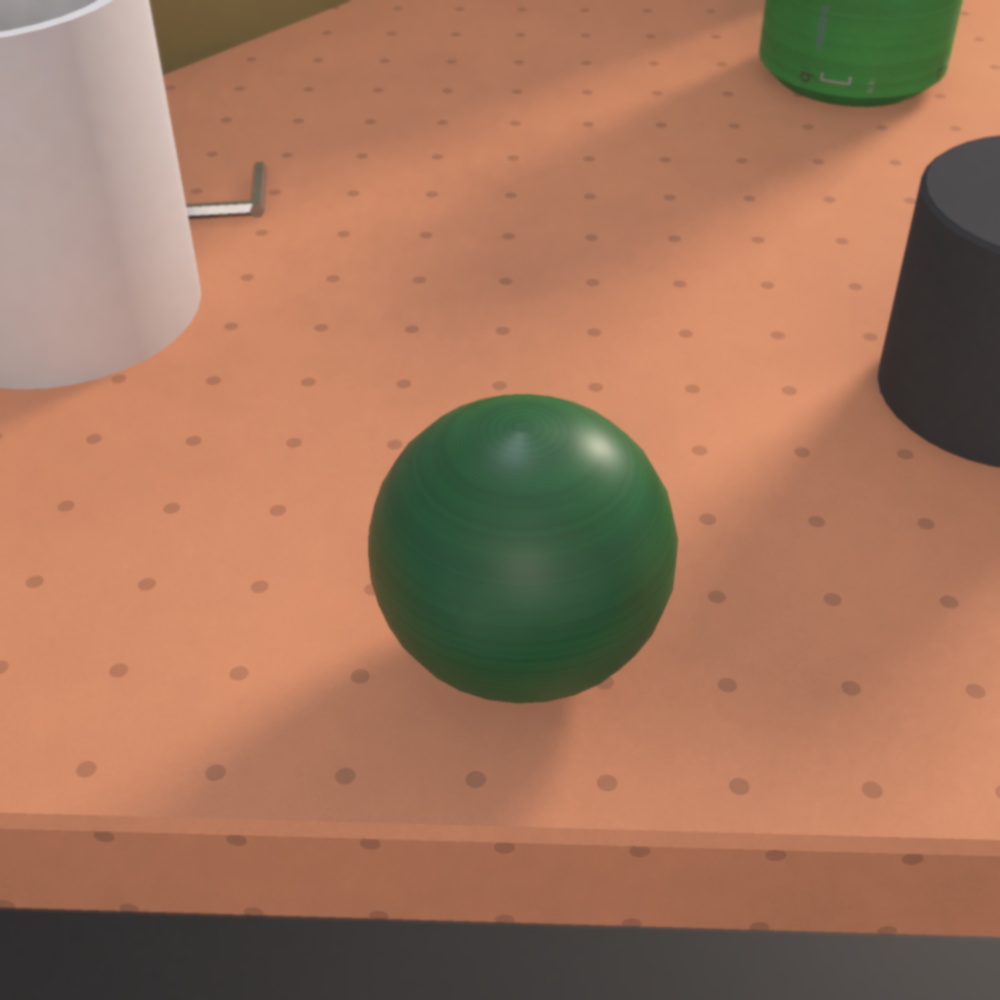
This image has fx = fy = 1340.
The picture puts the ball at 522,548 at a depth of 218mm.
The distance of the spot at 447,597 from the ball at 522,548 is about 15mm.
The range from the camera to the spot at 935,435 is 310mm.
Measured in 3D, the distance from the spot at 230,950 to the spot at 935,435 is 928mm.
The distance from the camera to the spot at 447,597 is 223mm.
The spot at 318,218 is at a depth of 393mm.
The spot at 199,184 lies at roughly 408mm from the camera.
The spot at 250,96 lies at roughly 454mm from the camera.
